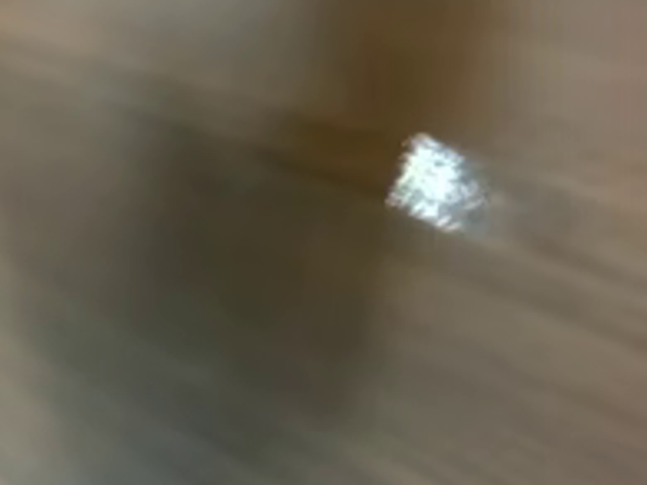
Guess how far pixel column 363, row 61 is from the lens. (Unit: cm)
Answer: roughly 26.9 cm
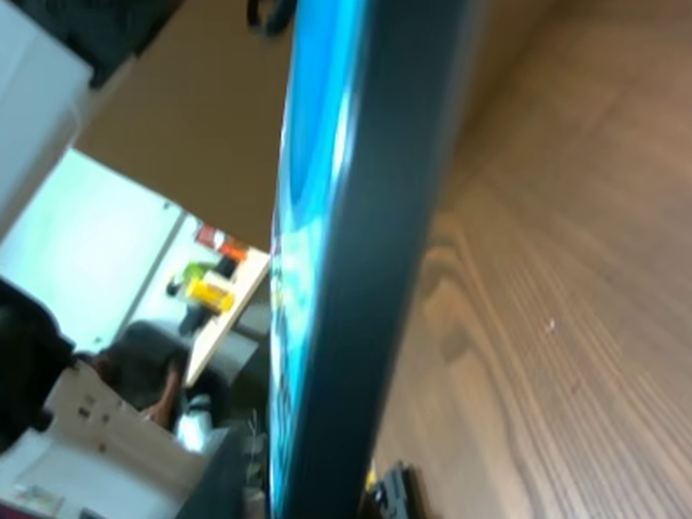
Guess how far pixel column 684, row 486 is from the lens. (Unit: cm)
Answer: roughly 35.6 cm
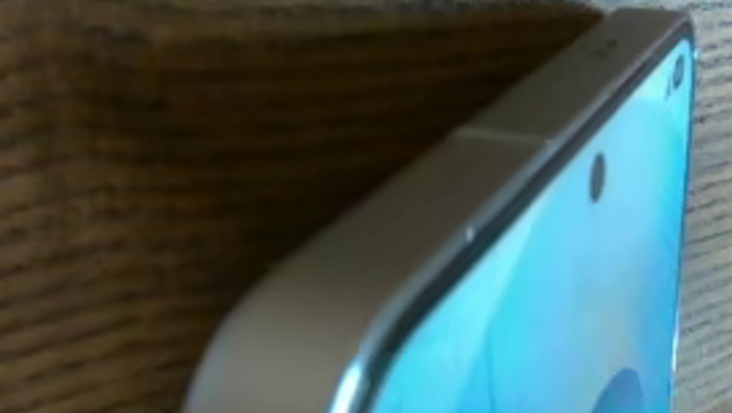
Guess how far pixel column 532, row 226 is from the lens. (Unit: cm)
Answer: roughly 5.8 cm
